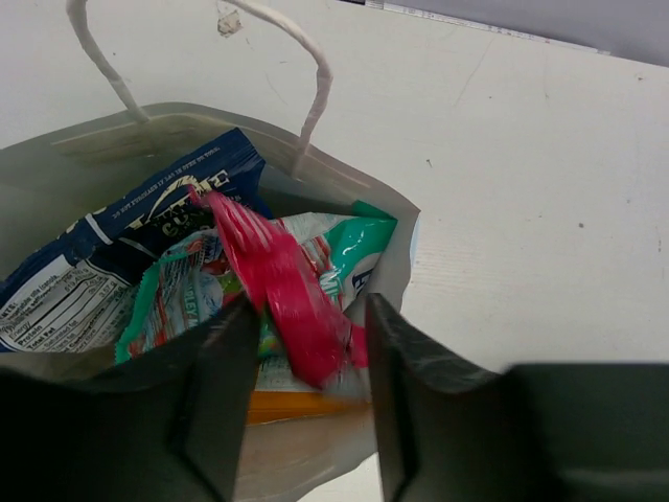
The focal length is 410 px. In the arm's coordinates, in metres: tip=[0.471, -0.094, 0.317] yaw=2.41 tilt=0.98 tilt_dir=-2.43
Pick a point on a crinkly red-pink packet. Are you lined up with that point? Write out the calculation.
Crinkly red-pink packet: pixel (274, 281)
Where the gripper would land, going straight down: (311, 301)
Offset right in the image ≈ -0.013 m
Offset up in the image ≈ 0.007 m
Image right, in the arm's axes = (cos(yaw), sin(yaw)) = (cos(2.41), sin(2.41)) = (-0.744, 0.668)
Image up, in the arm's axes = (-sin(yaw), cos(yaw)) = (-0.668, -0.744)
Move = offset right * image right + offset up * image up = -0.013 * (-0.744, 0.668) + 0.007 * (-0.668, -0.744) = (0.005, -0.014) m
New position = tip + move = (0.471, -0.094) + (0.005, -0.014) = (0.476, -0.108) m
Distance to move = sqrt(0.005^2 + (-0.014)^2) = 0.015 m
Lined up (within 0.02 m)? 0.015 < 0.02, so yes
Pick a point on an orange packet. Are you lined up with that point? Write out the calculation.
Orange packet: pixel (298, 405)
Where the gripper would land, going straight down: (311, 301)
Offset right in the image ≈ 0.005 m, after correcting for the viewing angle (in raw pixels, the point is left of the landing spot)
Offset up in the image ≈ -0.059 m
Image right, in the arm's axes = (cos(yaw), sin(yaw)) = (cos(2.41), sin(2.41)) = (-0.744, 0.668)
Image up, in the arm's axes = (-sin(yaw), cos(yaw)) = (-0.668, -0.744)
Move = offset right * image right + offset up * image up = 0.005 * (-0.744, 0.668) + (-0.059) * (-0.668, -0.744) = (0.036, 0.047) m
New position = tip + move = (0.471, -0.094) + (0.036, 0.047) = (0.507, -0.047) m
Distance to move = sqrt(0.036^2 + 0.047^2) = 0.059 m
Lined up (within 0.02 m)? 0.059 >= 0.02, so no
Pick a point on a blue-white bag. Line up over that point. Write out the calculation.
Blue-white bag: pixel (125, 238)
Where the gripper would land, going straight down: (311, 301)
Offset right in the image ≈ -0.071 m
Offset up in the image ≈ 0.024 m
Image right, in the arm's axes = (cos(yaw), sin(yaw)) = (cos(2.41), sin(2.41)) = (-0.744, 0.668)
Image up, in the arm's axes = (-sin(yaw), cos(yaw)) = (-0.668, -0.744)
Move = offset right * image right + offset up * image up = -0.071 * (-0.744, 0.668) + 0.024 * (-0.668, -0.744) = (0.037, -0.065) m
New position = tip + move = (0.471, -0.094) + (0.037, -0.065) = (0.508, -0.159) m
Distance to move = sqrt(0.037^2 + (-0.065)^2) = 0.075 m
Lined up to begin with (within 0.02 m)? 0.075 >= 0.02, so no
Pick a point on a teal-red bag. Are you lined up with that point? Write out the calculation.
Teal-red bag: pixel (359, 237)
Where the gripper would land, going straight down: (311, 301)
Offset right in the image ≈ 0.036 m
Offset up in the image ≈ 0.033 m
Image right, in the arm's axes = (cos(yaw), sin(yaw)) = (cos(2.41), sin(2.41)) = (-0.744, 0.668)
Image up, in the arm's axes = (-sin(yaw), cos(yaw)) = (-0.668, -0.744)
Move = offset right * image right + offset up * image up = 0.036 * (-0.744, 0.668) + 0.033 * (-0.668, -0.744) = (-0.049, -0.001) m
New position = tip + move = (0.471, -0.094) + (-0.049, -0.001) = (0.422, -0.095) m
Distance to move = sqrt((-0.049)^2 + (-0.001)^2) = 0.049 m
Lined up (within 0.02 m)? 0.049 >= 0.02, so no
